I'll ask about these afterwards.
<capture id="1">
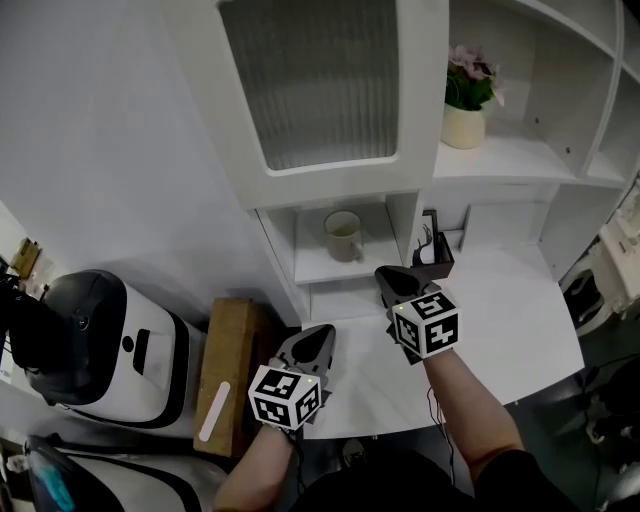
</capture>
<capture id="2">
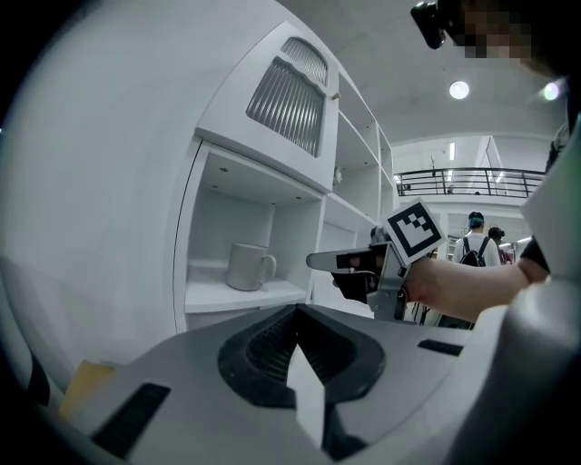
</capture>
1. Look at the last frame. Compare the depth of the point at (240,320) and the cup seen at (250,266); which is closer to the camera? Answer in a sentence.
The point at (240,320) sits closer.
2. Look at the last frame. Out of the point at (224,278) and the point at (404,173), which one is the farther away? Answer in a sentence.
The point at (404,173) is the farther one.
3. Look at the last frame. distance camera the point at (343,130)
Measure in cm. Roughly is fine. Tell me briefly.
43 cm.
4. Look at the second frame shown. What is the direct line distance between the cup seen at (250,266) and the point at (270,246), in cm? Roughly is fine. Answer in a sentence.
That's roughly 23 cm.
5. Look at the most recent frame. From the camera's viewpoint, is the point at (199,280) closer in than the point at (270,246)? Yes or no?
Yes.
